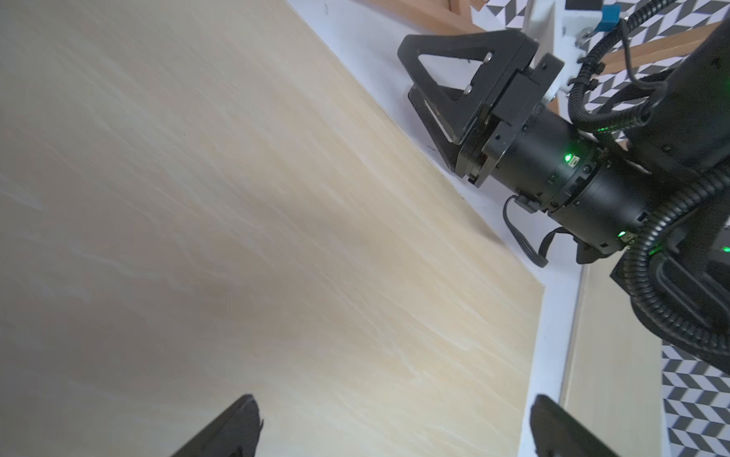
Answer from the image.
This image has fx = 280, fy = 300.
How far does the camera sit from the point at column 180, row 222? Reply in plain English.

That's 161 millimeters.

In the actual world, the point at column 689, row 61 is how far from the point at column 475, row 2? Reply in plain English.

It's about 364 millimeters.

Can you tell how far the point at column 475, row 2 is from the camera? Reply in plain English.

It's about 439 millimeters away.

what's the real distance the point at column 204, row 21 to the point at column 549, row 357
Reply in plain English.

Around 467 millimeters.

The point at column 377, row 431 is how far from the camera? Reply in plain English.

It's 193 millimeters away.

